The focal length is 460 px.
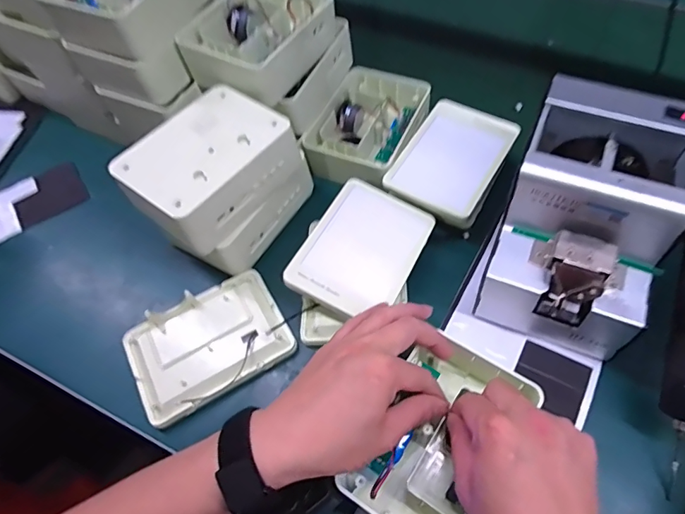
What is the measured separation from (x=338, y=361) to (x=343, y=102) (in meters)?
0.346

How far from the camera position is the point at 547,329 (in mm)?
407

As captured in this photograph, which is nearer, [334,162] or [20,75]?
[334,162]

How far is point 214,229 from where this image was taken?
0.425 metres

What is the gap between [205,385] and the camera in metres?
0.414

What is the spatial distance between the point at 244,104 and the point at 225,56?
0.067 meters

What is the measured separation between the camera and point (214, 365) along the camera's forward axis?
421mm

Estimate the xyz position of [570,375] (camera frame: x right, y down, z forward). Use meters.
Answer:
(0.199, 0.103, 0.386)

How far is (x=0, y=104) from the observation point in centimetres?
68.4

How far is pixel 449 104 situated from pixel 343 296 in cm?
25.6

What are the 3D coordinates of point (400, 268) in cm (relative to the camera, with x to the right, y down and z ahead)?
(5.5, 1.1, 43.3)

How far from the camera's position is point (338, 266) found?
0.430 metres

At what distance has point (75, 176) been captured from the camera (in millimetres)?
585

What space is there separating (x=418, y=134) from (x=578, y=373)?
291mm

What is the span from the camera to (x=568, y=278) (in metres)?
0.347

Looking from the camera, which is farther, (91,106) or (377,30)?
(377,30)

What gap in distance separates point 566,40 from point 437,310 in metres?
0.773

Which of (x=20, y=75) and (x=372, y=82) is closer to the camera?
(x=372, y=82)

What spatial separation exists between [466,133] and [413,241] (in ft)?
0.477

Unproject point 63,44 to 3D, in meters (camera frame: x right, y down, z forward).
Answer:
(-0.267, -0.205, 0.474)

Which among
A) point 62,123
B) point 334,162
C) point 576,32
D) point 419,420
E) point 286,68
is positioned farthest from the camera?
point 576,32

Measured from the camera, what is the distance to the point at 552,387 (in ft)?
1.259

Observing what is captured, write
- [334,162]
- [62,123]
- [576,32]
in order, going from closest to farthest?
[334,162] → [62,123] → [576,32]
